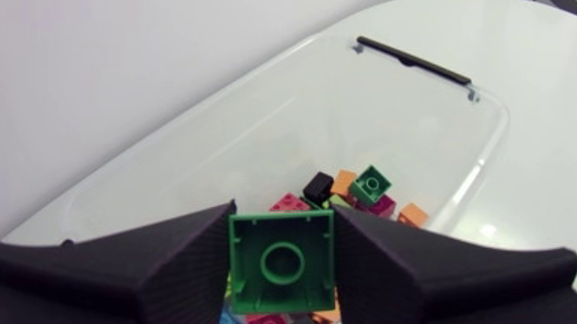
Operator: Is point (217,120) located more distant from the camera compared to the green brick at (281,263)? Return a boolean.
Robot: true
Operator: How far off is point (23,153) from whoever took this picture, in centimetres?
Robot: 38.9 cm
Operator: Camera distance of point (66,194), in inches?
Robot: 17.9 in
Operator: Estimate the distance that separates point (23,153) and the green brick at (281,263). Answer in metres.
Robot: 0.480 m
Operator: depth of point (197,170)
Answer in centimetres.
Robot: 26.6 cm
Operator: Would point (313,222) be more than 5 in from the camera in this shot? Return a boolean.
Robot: false
